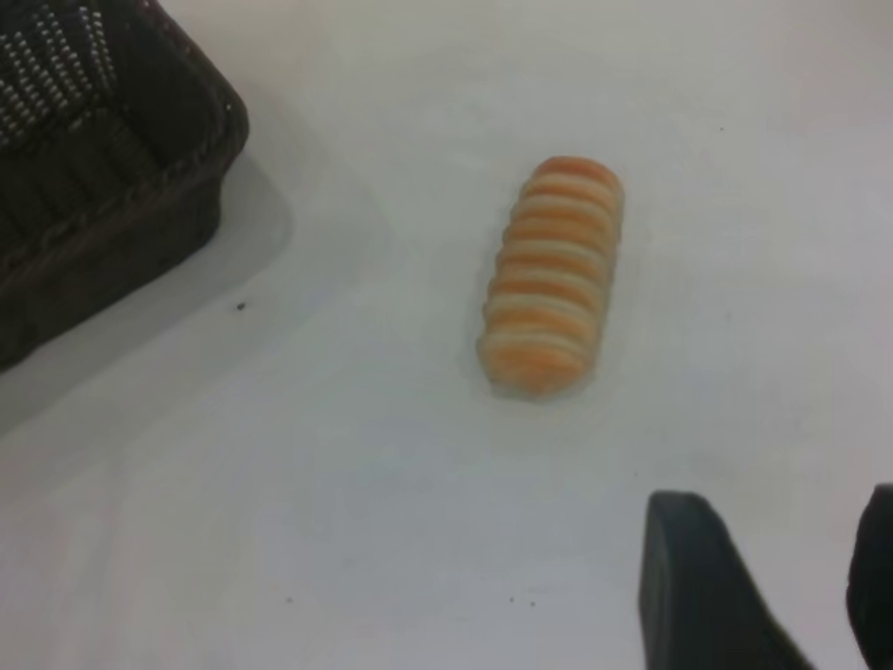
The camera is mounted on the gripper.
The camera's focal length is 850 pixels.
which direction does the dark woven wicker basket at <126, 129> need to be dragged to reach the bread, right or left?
right
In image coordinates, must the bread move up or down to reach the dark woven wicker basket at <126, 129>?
up
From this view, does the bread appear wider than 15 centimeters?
no
